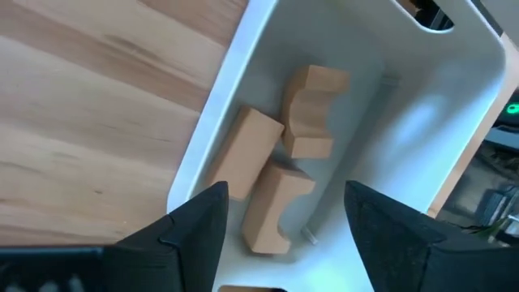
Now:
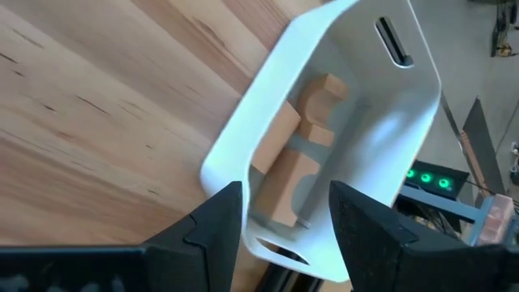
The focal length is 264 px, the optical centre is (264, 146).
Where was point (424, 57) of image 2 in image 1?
[469, 14]
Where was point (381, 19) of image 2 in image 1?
out of view
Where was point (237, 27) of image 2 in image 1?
[171, 28]
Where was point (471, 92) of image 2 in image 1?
out of view
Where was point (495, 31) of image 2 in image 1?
out of view
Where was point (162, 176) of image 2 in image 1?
[124, 216]
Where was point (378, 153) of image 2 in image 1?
[401, 159]
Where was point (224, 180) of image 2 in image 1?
hidden
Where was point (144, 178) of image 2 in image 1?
[104, 222]
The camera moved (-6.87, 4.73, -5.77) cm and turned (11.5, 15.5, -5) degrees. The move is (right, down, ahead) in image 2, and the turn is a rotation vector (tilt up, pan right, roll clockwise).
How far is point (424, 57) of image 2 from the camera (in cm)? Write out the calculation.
In image 1: (469, 14)
Lens distortion: small
With the camera's turn undone = (469, 14) rotated by (-11.5, -15.5, 5) degrees = (370, 100)
Parallax in x = 370 − 424 = -54 px
Pixels from centre = 370 − 264 = 106 px
Depth = (focal length × move right − pixels from centre × move ahead) / parallax = (264 × (-6.87) − 106 × (-5.77)) / (-54) = (-1813.68 − (-611.62)) / (-54) = -1202.06 / (-54) = 22.3 cm
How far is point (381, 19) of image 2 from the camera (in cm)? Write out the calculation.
In image 1: out of view, so can't triangulate
Depth by eye ≈ 21.0 cm
